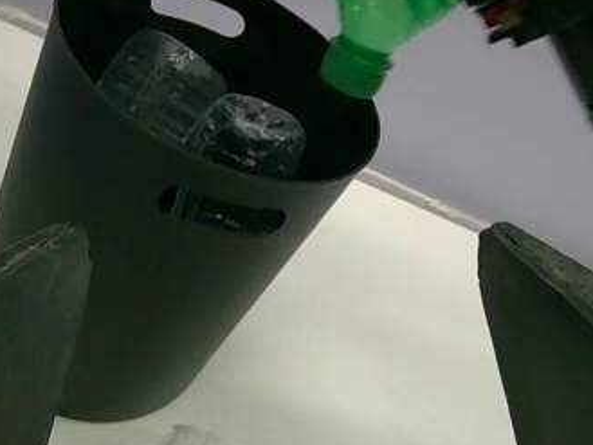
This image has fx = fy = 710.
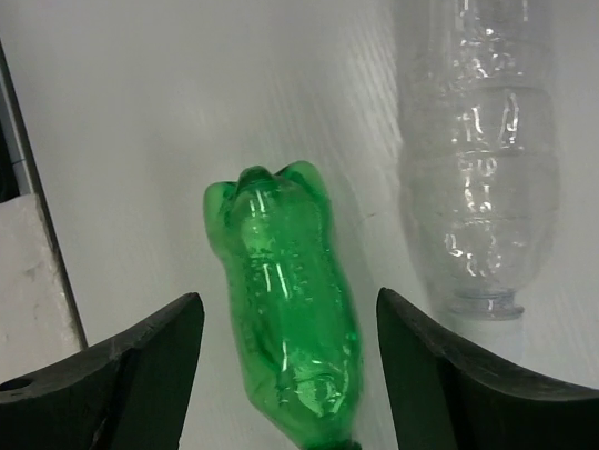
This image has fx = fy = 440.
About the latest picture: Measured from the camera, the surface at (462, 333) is 18.8 centimeters away.
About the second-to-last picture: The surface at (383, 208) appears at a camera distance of 80.9 centimeters.
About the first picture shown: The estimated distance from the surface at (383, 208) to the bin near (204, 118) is 43.7 centimeters.
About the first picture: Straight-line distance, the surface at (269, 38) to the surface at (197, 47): 5.0 centimeters.
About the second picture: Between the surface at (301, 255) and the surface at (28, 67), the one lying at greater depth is the surface at (28, 67).
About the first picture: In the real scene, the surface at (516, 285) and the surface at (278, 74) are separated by 36.8 centimeters, point to point.
